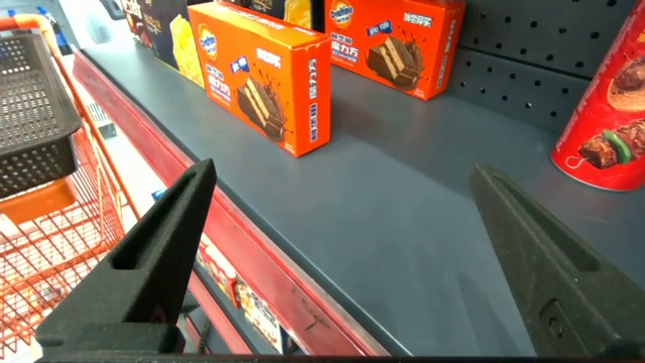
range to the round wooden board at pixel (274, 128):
not found
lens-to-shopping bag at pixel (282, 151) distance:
not in the image
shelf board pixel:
(403, 232)
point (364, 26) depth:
447 mm
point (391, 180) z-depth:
301 mm
